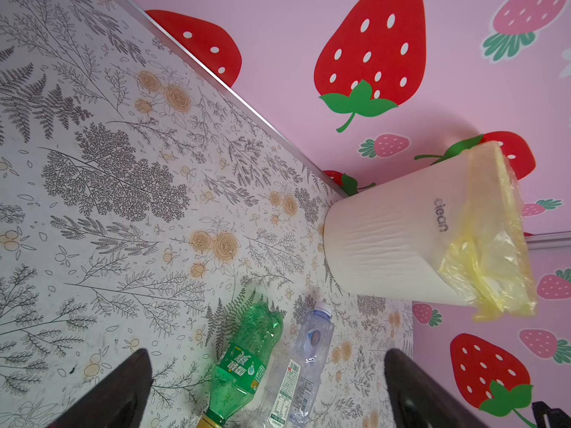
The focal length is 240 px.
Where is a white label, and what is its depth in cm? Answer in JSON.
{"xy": [283, 402], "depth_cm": 32.7}
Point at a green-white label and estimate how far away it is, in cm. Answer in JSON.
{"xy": [240, 363], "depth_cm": 30.0}
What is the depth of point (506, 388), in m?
0.627
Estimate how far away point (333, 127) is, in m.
0.491
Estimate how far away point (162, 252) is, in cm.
31.3
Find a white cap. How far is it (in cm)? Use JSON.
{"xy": [321, 306], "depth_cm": 44.9}
